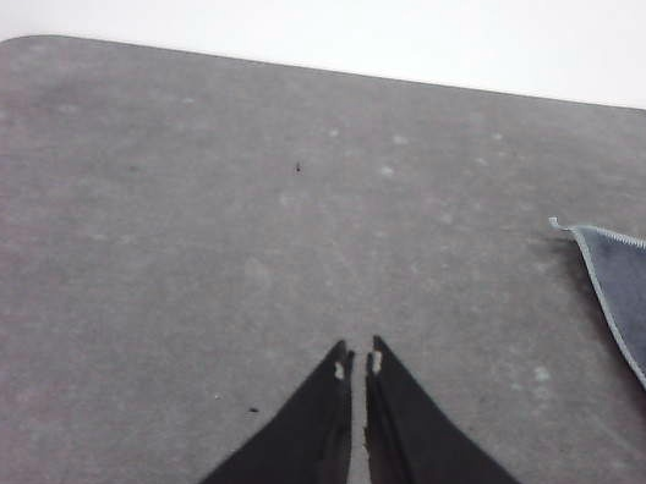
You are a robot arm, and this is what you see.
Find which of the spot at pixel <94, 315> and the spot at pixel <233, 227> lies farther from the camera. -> The spot at pixel <233, 227> is more distant.
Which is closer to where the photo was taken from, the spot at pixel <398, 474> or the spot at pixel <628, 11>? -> It looks like the spot at pixel <398, 474> is nearer.
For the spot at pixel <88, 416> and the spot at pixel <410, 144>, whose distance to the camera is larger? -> The more distant is the spot at pixel <410, 144>.
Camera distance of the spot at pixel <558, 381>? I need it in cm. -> 29.3 cm.
